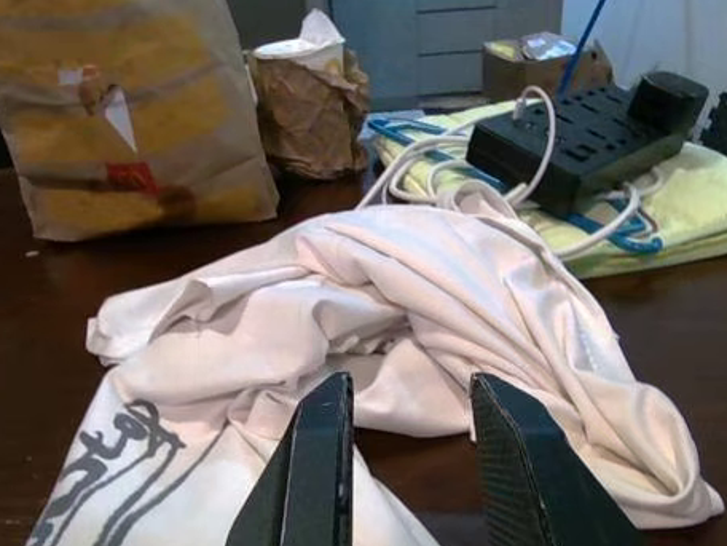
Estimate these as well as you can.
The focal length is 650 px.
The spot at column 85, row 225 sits 53.4cm from the camera.
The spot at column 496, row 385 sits 11.0cm from the camera.
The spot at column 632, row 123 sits 50.7cm from the camera.
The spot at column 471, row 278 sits 32.3cm from the camera.
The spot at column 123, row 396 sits 30.3cm from the camera.
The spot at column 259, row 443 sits 27.0cm from the camera.
